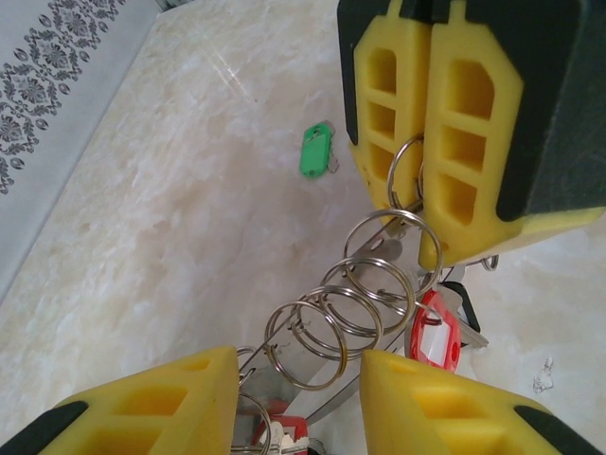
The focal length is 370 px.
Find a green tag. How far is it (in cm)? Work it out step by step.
Pixel: (316, 149)
Edge pixels: (301, 152), (331, 148)
Size in the image = sqrt((331 - 301)^2 + (152 - 148)^2) = 30 px
True size ≈ 2.4 cm
Distance = focal length * true size / size in the image = 370 * 2.4 / 30 = 29.6 cm
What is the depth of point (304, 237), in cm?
26.0
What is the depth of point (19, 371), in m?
0.332
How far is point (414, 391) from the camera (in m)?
0.070
